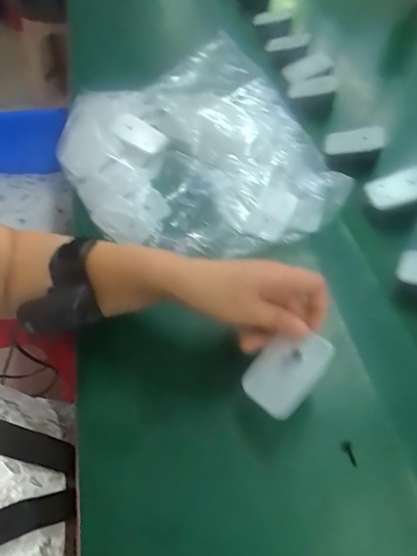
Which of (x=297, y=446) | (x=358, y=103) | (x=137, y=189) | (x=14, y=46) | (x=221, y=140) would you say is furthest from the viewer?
(x=14, y=46)

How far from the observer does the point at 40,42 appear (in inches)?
56.61

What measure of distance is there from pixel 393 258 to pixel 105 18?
1.011 m

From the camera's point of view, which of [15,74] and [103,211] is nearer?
[103,211]

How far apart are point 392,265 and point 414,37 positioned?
53.2cm

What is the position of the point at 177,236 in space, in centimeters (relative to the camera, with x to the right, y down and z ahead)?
(-3.2, -4.3, 43.2)

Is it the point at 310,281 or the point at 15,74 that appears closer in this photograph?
the point at 310,281

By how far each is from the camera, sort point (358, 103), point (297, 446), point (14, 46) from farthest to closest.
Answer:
point (14, 46) > point (358, 103) > point (297, 446)

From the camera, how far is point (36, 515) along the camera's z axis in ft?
1.006

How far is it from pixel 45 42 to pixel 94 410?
150.3cm

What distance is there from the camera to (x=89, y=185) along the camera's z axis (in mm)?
464

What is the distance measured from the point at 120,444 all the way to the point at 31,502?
7.4 cm

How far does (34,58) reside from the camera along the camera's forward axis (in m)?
1.473

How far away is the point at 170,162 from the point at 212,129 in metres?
0.071

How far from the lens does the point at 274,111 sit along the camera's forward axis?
525 mm

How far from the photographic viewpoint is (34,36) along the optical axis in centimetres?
143.3

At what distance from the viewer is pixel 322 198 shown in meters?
0.414

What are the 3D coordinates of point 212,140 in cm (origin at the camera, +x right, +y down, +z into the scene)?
(0.4, -16.9, 51.1)

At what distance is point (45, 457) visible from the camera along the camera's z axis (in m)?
0.348

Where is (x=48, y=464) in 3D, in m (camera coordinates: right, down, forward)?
(-0.134, 0.157, 0.350)

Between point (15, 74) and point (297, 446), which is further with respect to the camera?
point (15, 74)

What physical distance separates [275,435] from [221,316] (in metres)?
0.105

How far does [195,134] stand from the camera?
516mm
